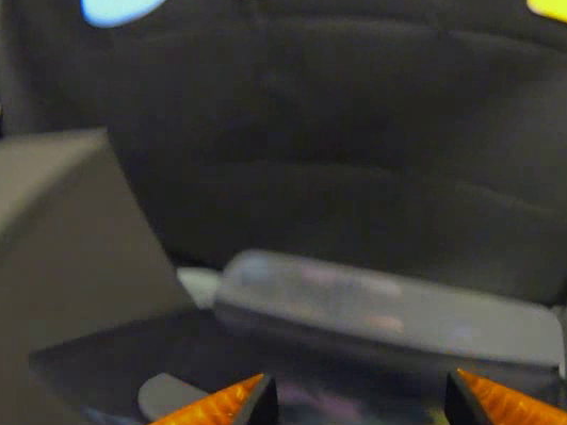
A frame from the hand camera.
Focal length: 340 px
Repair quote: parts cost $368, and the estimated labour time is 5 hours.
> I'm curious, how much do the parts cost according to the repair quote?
The parts cost $368.
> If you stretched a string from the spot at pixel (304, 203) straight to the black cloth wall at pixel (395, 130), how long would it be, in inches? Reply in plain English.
The real-world distance between the spot at pixel (304, 203) and the black cloth wall at pixel (395, 130) is approximately 12.6 inches.
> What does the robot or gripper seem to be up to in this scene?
Possibly approaching an object
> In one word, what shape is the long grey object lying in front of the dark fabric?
Rectangular
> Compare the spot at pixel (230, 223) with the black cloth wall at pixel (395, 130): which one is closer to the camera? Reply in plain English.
In this photo, of the spot at pixel (230, 223) and the black cloth wall at pixel (395, 130), the one closer to the camera is the black cloth wall at pixel (395, 130).
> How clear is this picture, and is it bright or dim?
The picture is blurry and rather dim.
